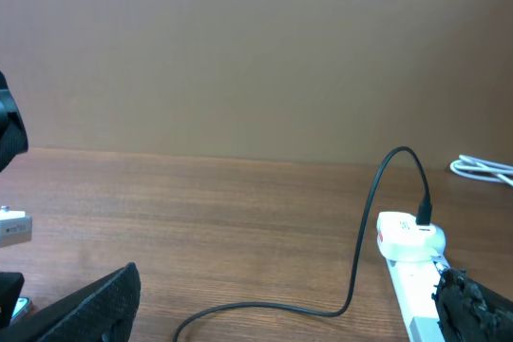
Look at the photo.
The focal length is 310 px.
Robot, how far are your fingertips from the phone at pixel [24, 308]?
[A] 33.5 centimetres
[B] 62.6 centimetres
[A]
